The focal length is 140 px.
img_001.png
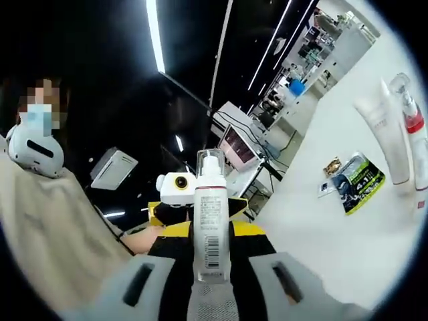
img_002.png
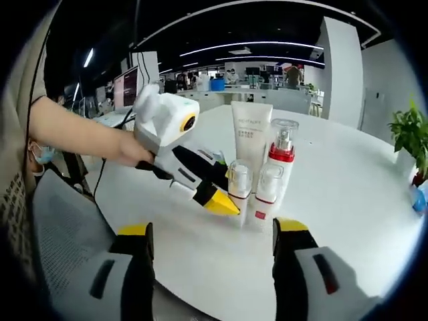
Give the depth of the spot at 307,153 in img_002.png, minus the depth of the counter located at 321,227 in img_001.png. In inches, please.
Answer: 7.3
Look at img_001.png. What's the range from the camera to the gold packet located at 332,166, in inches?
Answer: 12.1
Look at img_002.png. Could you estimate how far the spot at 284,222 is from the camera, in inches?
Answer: 3.5
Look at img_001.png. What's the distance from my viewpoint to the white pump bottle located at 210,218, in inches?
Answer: 4.0
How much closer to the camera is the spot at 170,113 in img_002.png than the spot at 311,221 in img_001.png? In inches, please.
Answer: 4.6
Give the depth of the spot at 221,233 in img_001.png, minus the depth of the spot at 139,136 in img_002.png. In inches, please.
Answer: -2.5
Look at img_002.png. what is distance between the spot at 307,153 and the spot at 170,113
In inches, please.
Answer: 17.5
